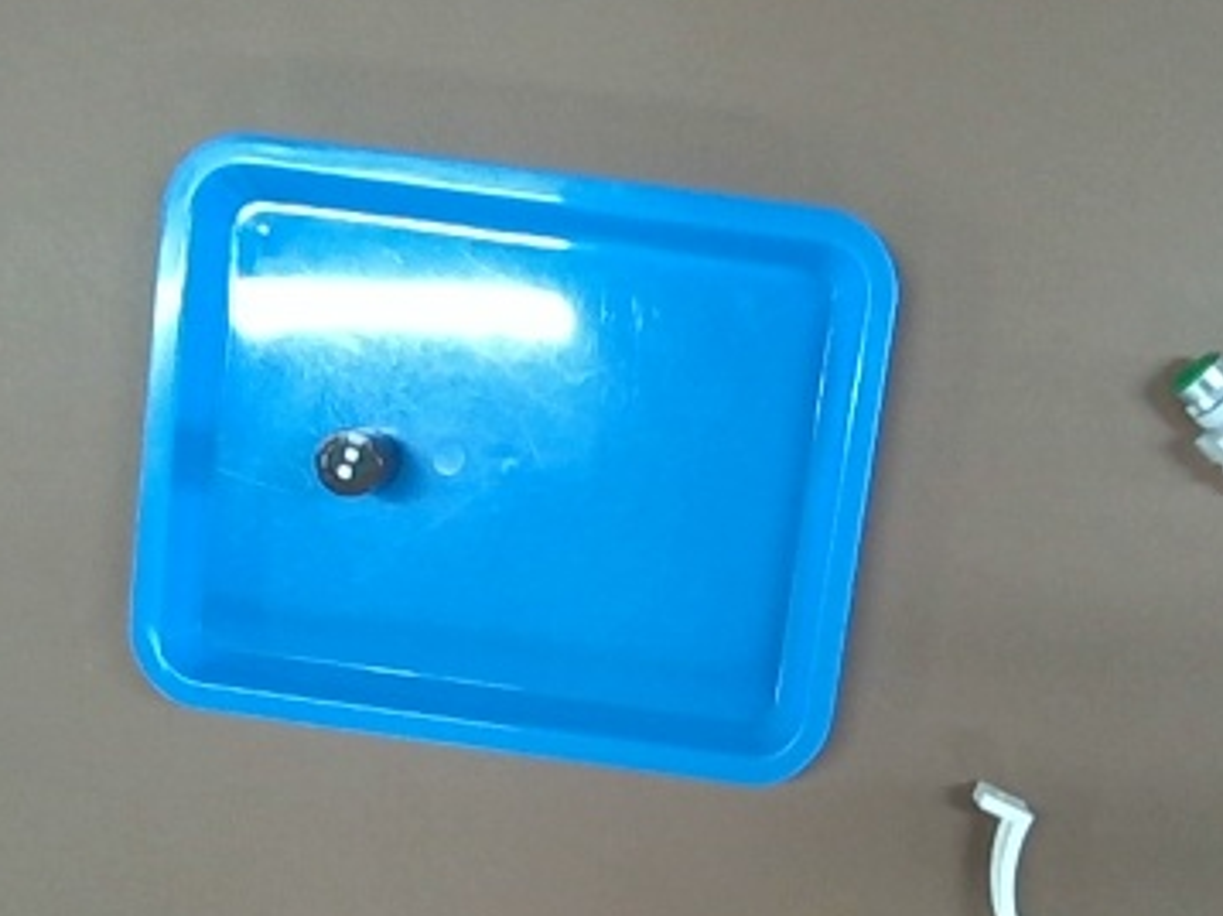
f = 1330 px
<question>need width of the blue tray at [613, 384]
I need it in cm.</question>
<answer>33.0</answer>
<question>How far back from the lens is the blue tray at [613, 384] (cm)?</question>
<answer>62.5</answer>
